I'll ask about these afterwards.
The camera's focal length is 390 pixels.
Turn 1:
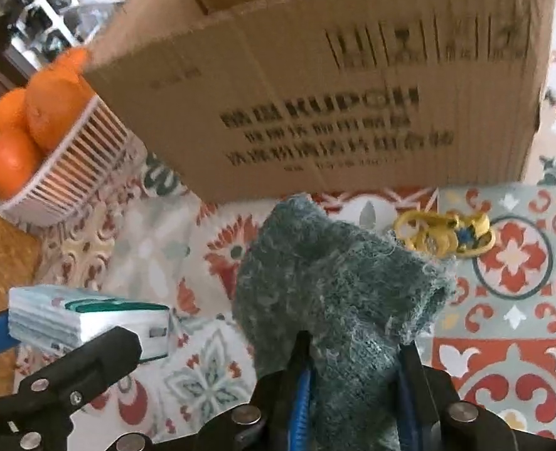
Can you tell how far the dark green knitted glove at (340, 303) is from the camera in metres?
roughly 0.106 m

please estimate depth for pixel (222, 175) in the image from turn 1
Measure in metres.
roughly 0.258 m

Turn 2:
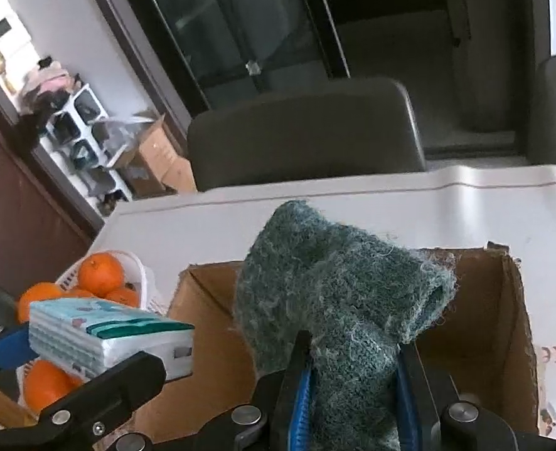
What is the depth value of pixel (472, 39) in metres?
roughly 1.219 m

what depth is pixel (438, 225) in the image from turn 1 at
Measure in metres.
roughly 0.203 m

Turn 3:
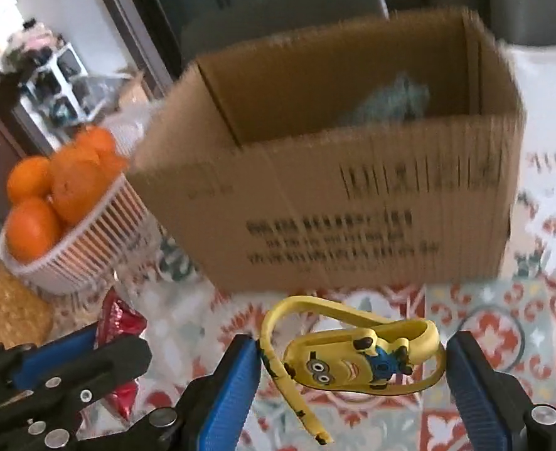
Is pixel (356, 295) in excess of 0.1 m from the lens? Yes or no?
yes

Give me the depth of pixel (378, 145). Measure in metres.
roughly 0.176 m

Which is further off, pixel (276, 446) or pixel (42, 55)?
pixel (42, 55)

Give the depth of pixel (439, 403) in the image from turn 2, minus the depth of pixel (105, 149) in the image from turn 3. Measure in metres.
-0.430 m

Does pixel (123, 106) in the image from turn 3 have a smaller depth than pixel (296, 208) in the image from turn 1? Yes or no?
no

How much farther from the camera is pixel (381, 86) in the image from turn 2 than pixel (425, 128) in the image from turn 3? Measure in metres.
0.300 m

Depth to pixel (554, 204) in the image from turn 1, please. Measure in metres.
roughly 0.197 m

